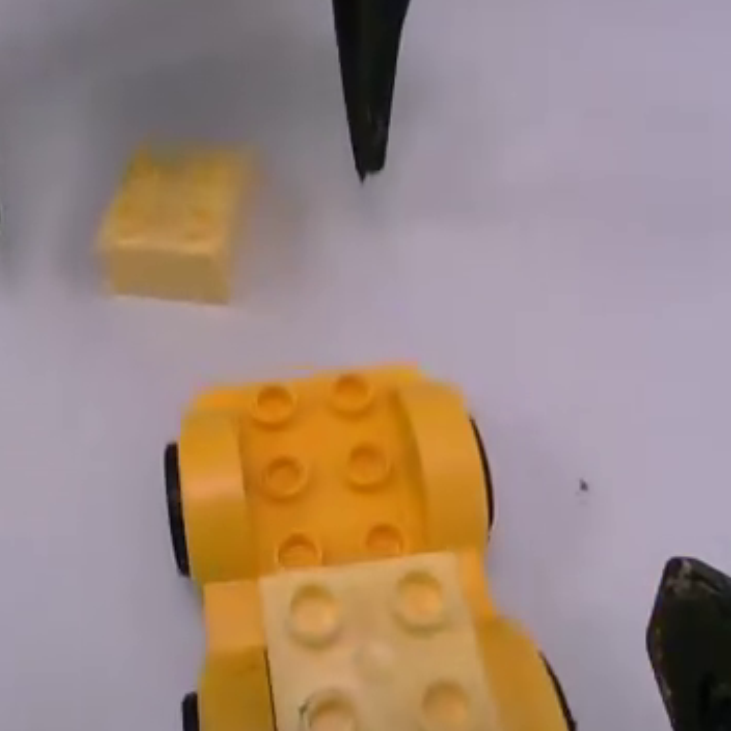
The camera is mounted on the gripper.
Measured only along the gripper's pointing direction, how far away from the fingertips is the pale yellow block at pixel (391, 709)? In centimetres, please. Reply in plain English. Along the gripper's pointing direction, the pale yellow block at pixel (391, 709) lies ahead of the fingertips by 0.8 cm.
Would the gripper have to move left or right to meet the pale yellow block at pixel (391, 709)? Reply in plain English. With the gripper as reference, the pale yellow block at pixel (391, 709) sits to the right.
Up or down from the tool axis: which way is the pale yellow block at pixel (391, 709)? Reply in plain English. In the gripper's own frame, the vertical direction toward the pale yellow block at pixel (391, 709) is down.
